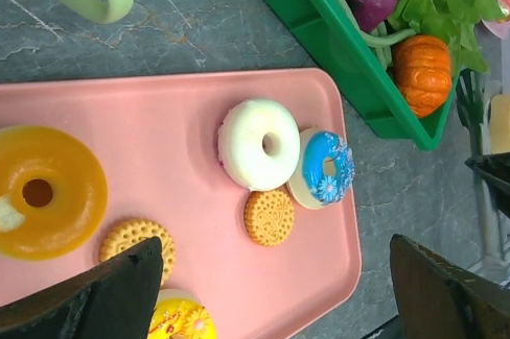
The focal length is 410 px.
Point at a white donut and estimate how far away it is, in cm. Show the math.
Position in the image: (257, 143)
Edge pixels: (256, 98), (262, 190)
Apparent span = √((262 - 256)² + (190 - 98)²) = 92 px
Actual span ≈ 6.6 cm
Distance from the camera = focal length × actual span / apparent span = 410 × 6.6 / 92 = 29.4 cm
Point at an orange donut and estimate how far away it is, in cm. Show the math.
Position in the image: (27, 193)
Edge pixels: (29, 125), (29, 259)
Apparent span = 259 - 125 = 134 px
Actual span ≈ 6.5 cm
Distance from the camera = focal length × actual span / apparent span = 410 × 6.5 / 134 = 19.9 cm
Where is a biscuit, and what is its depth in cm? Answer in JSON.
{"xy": [268, 216], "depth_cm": 32.6}
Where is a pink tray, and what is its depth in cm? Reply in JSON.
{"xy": [96, 120], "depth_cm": 24.5}
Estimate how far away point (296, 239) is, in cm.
36.3
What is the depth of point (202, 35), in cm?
29.6
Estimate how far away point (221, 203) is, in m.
0.308
